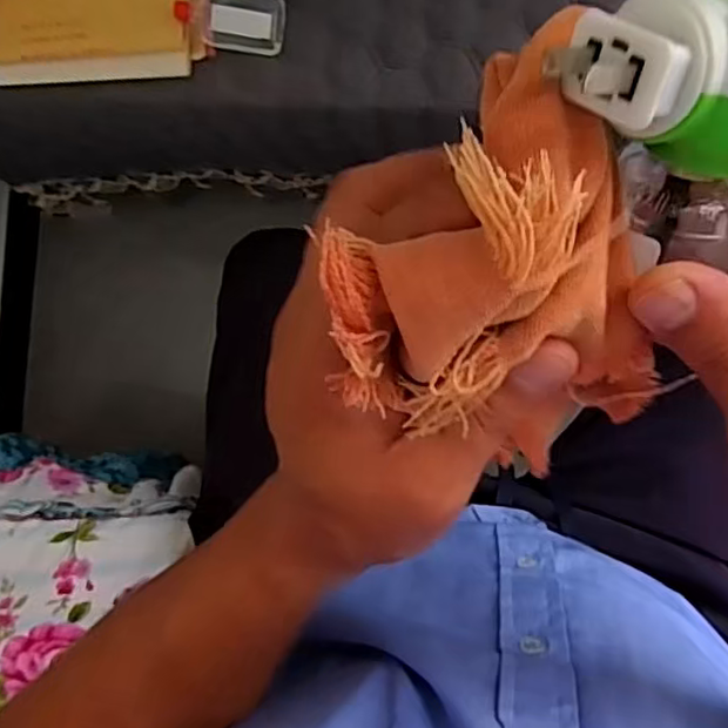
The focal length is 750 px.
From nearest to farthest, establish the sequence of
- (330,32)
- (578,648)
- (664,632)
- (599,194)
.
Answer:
(599,194)
(578,648)
(664,632)
(330,32)

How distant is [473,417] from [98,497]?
60.5cm

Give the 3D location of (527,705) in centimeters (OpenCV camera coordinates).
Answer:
(6.4, 13.1, 28.5)

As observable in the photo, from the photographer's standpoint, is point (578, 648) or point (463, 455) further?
point (578, 648)

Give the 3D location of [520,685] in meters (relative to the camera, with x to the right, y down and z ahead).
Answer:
(0.064, 0.128, 0.295)

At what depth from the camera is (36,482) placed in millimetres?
740

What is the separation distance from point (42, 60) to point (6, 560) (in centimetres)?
43.4

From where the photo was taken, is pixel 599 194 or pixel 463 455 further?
pixel 463 455

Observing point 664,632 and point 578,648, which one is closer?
point 578,648

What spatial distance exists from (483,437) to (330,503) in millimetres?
53

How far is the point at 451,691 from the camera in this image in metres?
0.29

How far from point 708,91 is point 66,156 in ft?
2.71

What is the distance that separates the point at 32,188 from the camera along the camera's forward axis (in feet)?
3.20

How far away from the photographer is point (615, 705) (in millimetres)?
291

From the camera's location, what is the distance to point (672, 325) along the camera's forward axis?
0.20 m

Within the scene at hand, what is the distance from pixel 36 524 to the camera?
0.67 meters

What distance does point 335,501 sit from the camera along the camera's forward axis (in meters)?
0.24

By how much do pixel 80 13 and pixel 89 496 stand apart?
1.441 feet

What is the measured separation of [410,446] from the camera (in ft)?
0.74

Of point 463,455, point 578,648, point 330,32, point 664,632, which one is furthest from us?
point 330,32

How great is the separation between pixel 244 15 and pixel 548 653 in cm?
56.8

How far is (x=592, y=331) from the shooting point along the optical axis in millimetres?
205

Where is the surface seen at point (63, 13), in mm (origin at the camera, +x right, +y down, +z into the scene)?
(-258, -306, 668)
